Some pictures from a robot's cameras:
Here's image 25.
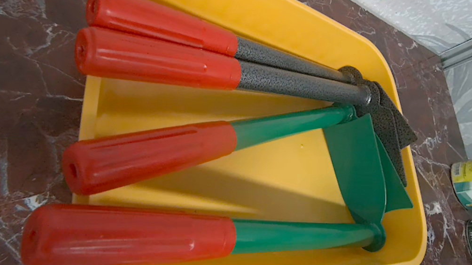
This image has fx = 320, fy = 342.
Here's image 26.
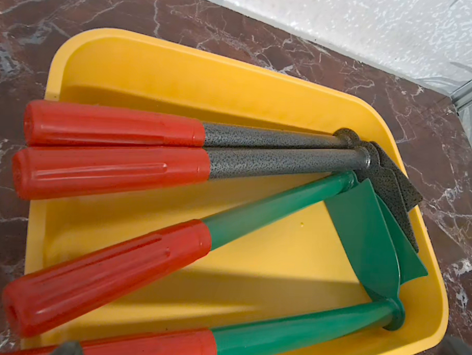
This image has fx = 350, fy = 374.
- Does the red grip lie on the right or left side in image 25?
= left
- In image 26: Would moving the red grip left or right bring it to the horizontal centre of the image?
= right
